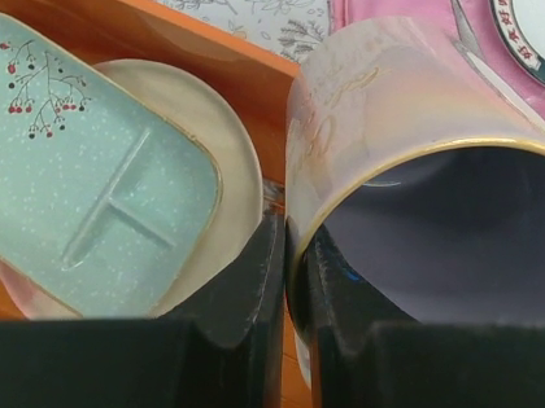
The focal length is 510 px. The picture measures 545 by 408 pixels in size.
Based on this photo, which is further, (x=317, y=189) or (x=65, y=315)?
(x=65, y=315)

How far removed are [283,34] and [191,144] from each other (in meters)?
0.19

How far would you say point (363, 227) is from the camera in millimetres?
216

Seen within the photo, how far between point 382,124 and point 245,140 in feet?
0.76

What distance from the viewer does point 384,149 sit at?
11.4cm

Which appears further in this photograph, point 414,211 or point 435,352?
point 414,211

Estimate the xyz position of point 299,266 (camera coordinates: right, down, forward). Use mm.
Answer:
(6, 15, 122)

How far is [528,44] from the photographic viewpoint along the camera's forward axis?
1.401ft

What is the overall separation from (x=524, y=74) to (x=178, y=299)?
34.8cm

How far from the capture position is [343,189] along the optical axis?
0.12 meters

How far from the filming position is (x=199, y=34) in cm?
28.9

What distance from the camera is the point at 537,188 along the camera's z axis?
0.510 feet

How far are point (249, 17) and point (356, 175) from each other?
0.38 m

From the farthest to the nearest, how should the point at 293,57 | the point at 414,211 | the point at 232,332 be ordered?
the point at 293,57 > the point at 414,211 > the point at 232,332

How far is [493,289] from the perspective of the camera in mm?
165

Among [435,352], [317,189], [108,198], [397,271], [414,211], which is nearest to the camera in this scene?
[435,352]

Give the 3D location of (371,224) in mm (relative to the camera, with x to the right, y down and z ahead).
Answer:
(42, 9, 216)

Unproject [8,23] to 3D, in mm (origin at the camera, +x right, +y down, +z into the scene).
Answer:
(-174, -119, 336)

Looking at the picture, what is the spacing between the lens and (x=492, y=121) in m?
0.11

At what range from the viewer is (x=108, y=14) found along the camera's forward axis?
1.100 ft

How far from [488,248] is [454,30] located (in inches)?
12.93

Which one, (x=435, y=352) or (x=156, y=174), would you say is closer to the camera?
(x=435, y=352)

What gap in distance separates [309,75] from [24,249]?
249 mm
